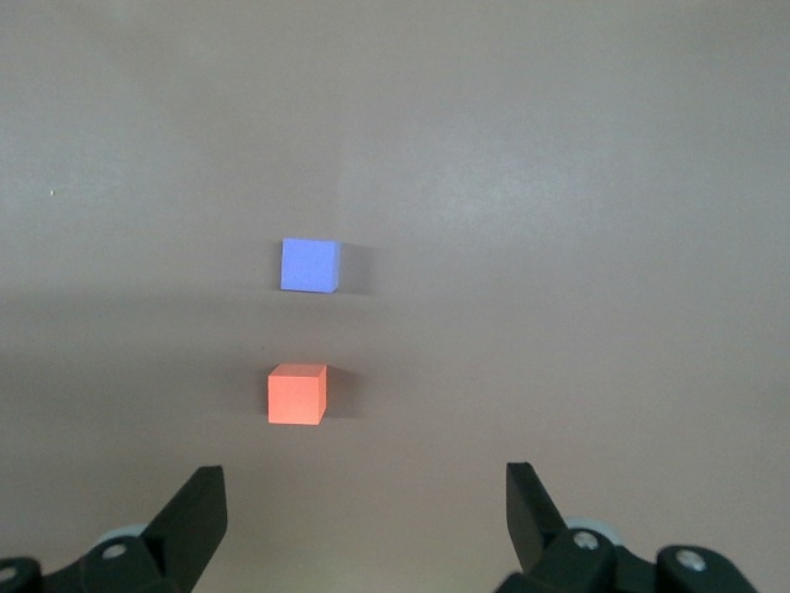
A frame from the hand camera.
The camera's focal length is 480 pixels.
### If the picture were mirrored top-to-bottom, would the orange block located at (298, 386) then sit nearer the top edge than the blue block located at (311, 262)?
Yes

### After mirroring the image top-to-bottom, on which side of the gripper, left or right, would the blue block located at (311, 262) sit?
Left

